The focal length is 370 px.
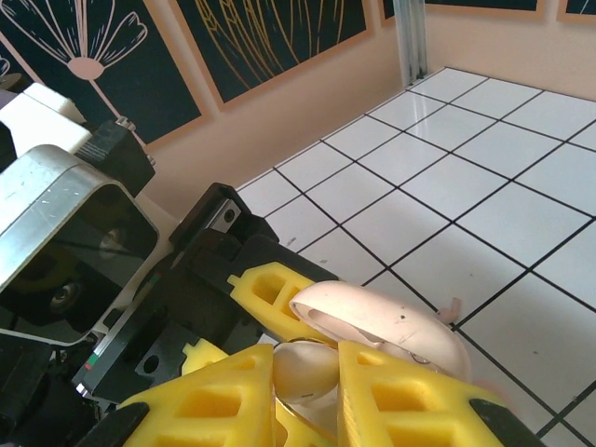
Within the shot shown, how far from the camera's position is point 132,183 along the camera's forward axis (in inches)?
4.36

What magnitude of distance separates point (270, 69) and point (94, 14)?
271 millimetres

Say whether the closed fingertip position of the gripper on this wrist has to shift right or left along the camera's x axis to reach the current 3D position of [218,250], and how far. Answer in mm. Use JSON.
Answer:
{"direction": "left", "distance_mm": 32}

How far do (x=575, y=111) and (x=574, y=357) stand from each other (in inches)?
15.05

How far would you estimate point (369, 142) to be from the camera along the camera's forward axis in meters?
0.612

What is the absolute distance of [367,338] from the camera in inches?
4.01

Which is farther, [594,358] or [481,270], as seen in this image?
[481,270]

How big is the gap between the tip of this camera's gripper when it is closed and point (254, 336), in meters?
0.091

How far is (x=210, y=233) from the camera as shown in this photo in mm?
144

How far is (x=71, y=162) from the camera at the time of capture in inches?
3.43

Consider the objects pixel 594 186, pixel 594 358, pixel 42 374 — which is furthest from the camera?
pixel 594 186

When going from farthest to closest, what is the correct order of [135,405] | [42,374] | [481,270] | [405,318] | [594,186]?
[594,186], [481,270], [42,374], [405,318], [135,405]

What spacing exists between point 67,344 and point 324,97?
0.683 m

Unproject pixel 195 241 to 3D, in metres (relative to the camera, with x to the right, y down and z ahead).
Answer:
(-0.040, 0.006, 0.143)

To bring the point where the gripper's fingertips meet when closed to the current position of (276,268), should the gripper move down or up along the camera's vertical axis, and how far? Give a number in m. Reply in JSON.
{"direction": "up", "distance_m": 0.020}

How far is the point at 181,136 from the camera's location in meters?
0.620

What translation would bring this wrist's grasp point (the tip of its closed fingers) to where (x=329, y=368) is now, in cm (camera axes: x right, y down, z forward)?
(0.5, -0.1, -0.6)

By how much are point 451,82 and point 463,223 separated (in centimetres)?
36.1

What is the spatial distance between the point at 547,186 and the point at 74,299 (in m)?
0.498

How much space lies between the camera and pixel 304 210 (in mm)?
538

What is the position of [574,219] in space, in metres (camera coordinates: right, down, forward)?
(0.300, -0.009, 0.395)

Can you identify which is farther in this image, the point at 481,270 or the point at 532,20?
the point at 532,20

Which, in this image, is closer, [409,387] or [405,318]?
[409,387]

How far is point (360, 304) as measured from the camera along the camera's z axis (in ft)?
0.320

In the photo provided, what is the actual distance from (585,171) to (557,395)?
284mm

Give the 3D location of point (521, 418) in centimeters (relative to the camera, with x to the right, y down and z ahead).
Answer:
(17.5, 14.9, 28.4)

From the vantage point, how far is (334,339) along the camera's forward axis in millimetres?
114
